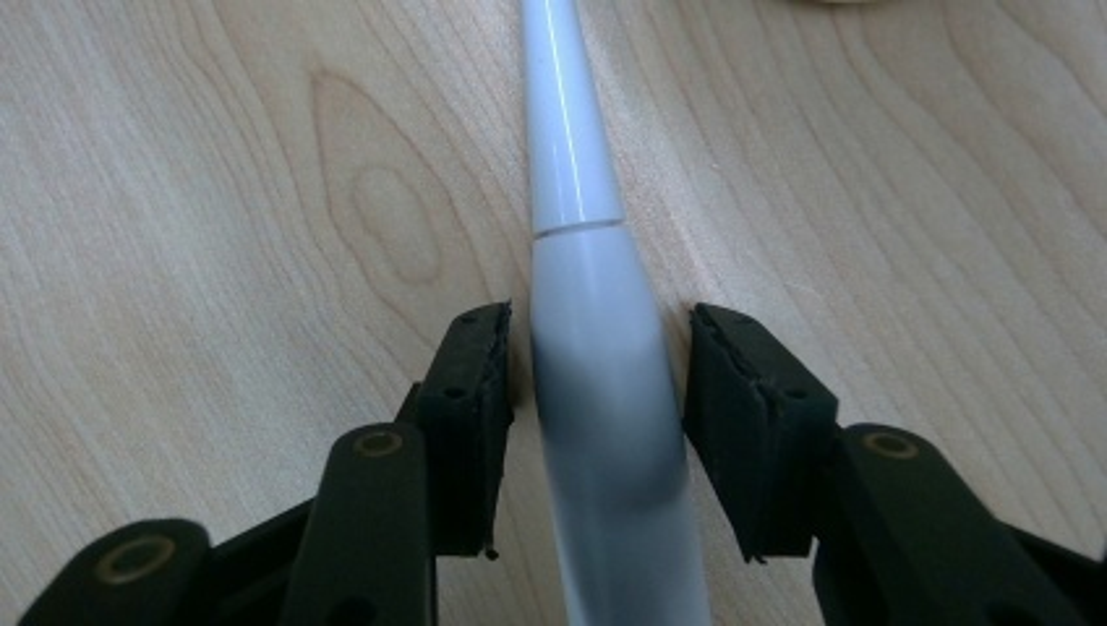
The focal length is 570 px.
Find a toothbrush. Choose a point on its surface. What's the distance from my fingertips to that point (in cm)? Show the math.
Where the fingertips would meet: pixel (597, 345), depth ≈ 11.2 cm
Toothbrush: pixel (612, 439), depth ≈ 8.2 cm
Forward = object depth − fingertip depth = 8.2 − 11.2 = -3.0 cm
Right of the fingertips ≈ 0.0 cm
Down from the fingertips ≈ 1.2 cm
Straight-line distance = √(forward² + right² + down²) = √((-3.0)² + 0.0² + 1.2²) = 3.2 cm
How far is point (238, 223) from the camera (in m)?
0.11
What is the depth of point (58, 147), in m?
0.11
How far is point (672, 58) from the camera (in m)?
0.11
